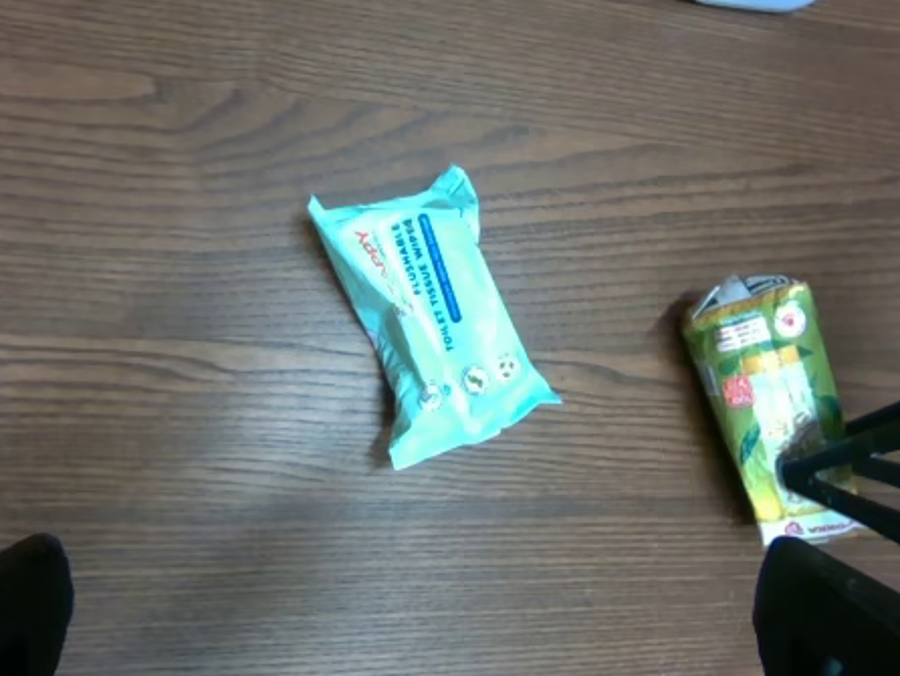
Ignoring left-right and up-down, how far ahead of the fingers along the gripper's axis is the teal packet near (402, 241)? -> About 20.5 cm
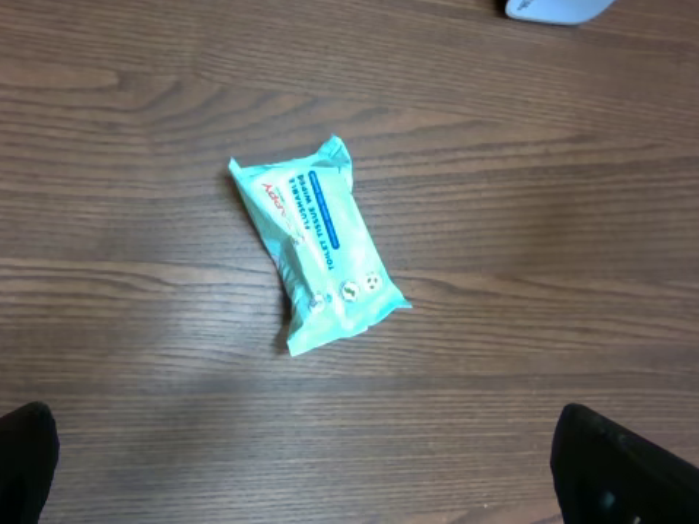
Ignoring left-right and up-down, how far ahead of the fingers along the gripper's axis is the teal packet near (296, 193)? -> About 20.3 cm
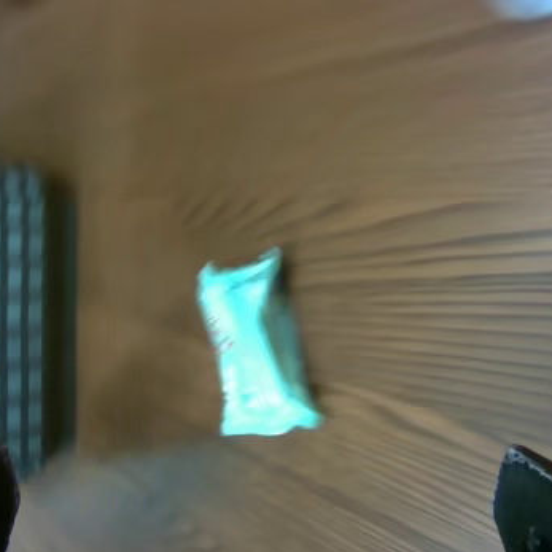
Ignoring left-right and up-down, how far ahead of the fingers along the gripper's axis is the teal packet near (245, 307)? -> About 23.8 cm
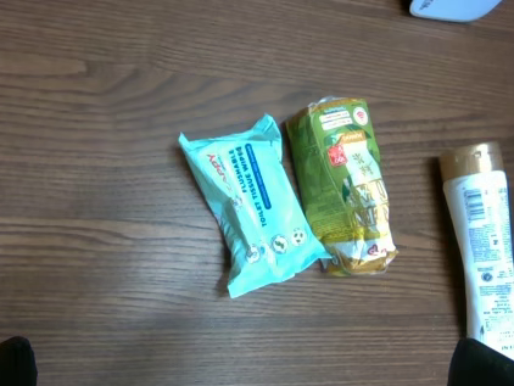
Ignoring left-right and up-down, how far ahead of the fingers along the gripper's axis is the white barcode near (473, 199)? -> About 23.0 cm
